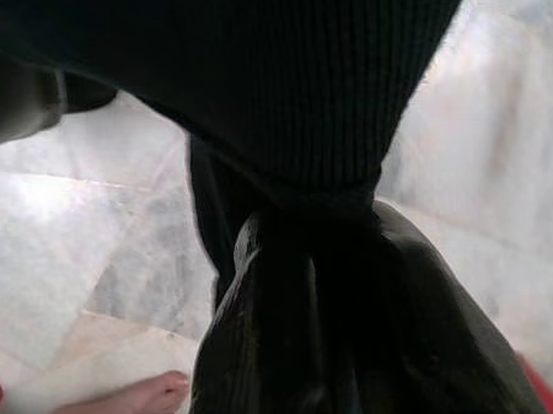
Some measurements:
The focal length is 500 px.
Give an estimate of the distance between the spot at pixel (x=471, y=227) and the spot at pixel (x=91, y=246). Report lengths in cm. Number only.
59.6
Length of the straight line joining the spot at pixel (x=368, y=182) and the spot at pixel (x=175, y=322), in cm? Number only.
73.6
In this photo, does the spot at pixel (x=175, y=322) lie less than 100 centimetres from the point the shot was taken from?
Yes
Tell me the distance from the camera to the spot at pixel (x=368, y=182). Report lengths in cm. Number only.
7.0
